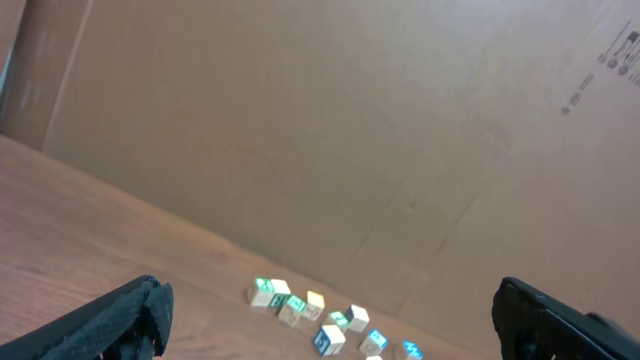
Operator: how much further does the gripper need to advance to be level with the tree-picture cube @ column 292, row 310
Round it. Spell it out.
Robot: Twenty-eight centimetres.
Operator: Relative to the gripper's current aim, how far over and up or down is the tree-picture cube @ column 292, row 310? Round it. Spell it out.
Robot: Left four centimetres and down thirty-two centimetres.
